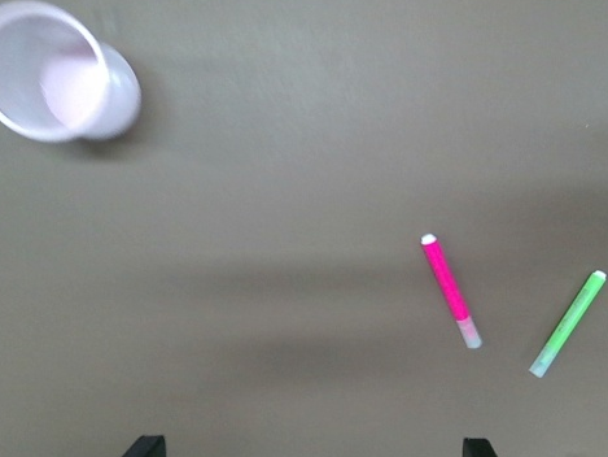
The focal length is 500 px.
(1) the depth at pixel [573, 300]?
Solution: Estimated at 49.0 cm.
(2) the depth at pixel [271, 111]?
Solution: Estimated at 46.7 cm.
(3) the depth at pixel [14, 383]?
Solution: Estimated at 50.4 cm.
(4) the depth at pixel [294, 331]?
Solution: Estimated at 50.6 cm.
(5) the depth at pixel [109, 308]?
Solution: Estimated at 49.6 cm.
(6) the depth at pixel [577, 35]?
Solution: Estimated at 45.1 cm.
